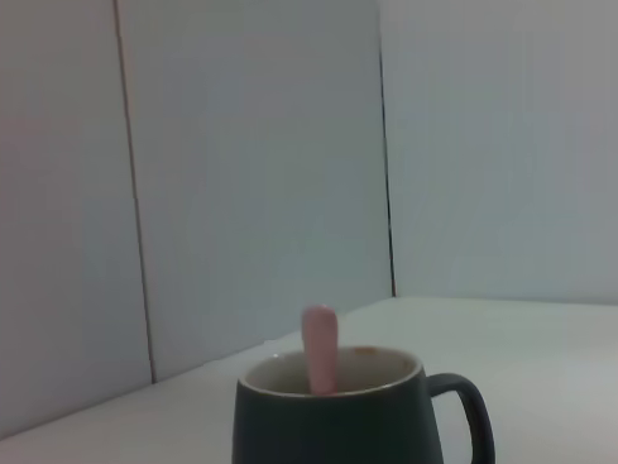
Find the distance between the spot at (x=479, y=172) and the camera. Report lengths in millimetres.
Estimated at 861 millimetres.

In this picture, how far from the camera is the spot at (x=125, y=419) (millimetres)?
559 millimetres.

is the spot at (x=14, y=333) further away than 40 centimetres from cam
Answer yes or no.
yes

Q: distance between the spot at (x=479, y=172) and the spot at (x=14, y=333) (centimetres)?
~52.6 centimetres

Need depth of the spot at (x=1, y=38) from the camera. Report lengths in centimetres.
Roughly 53.9 centimetres.

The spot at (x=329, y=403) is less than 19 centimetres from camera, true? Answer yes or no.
no

